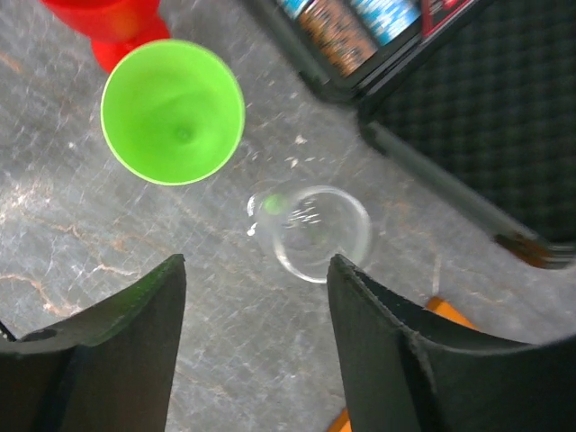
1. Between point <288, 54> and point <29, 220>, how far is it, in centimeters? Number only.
29.9
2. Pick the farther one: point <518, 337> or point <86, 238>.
point <518, 337>
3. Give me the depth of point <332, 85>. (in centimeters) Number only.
36.0
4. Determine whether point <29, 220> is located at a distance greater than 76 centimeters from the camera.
No.
